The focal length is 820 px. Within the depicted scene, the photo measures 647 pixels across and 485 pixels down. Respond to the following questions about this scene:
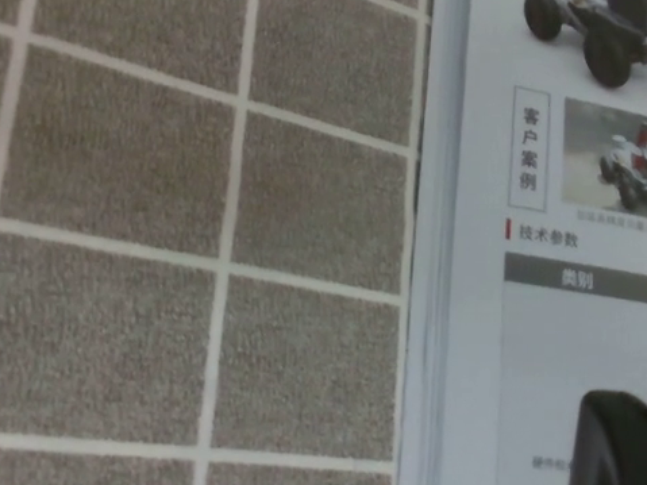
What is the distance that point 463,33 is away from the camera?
0.231m

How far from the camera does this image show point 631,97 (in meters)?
0.239

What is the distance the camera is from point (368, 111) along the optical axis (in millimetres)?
215

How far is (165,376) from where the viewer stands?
0.180m

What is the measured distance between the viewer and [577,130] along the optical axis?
0.759ft

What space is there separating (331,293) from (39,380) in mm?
71

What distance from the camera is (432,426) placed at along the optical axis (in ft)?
0.663

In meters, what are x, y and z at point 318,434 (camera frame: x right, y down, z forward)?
(-0.001, 0.046, 0.194)

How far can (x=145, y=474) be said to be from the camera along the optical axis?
0.569ft

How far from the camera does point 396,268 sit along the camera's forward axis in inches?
8.33

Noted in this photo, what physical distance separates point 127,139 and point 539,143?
112 millimetres

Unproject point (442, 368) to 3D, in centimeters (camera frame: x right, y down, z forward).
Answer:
(3.0, 3.2, 20.5)

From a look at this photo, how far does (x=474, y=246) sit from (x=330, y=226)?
40 mm

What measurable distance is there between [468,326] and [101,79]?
107mm

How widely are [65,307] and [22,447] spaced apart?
29 mm

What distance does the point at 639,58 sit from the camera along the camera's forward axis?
0.244 m

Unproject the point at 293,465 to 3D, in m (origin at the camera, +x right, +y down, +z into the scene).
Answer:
(-0.007, 0.052, 0.189)

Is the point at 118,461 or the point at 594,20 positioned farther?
the point at 594,20

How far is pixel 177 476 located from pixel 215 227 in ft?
0.184
